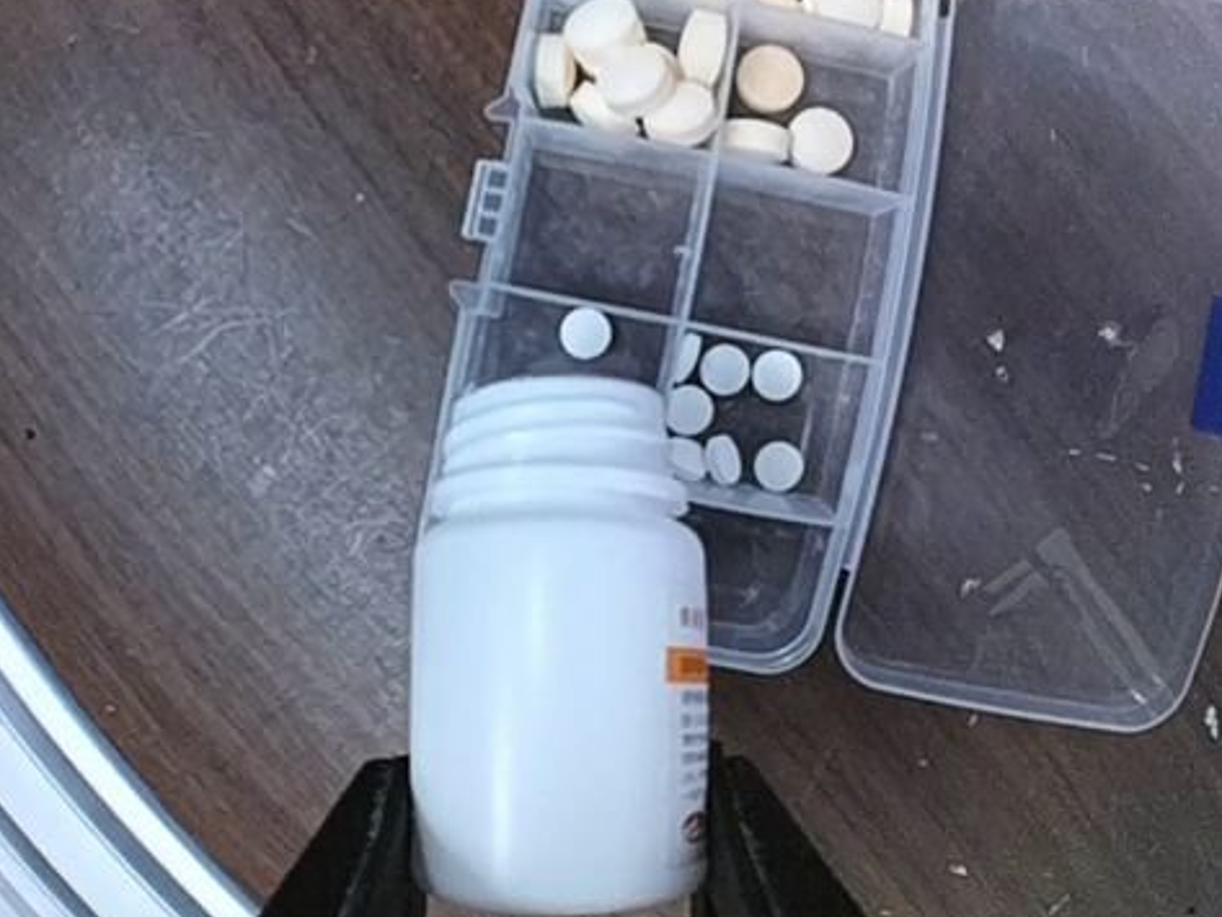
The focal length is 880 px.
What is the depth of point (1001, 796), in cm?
14.1
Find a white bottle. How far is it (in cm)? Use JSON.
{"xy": [559, 592], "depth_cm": 8.0}
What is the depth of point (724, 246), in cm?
14.3
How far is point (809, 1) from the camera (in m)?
0.136
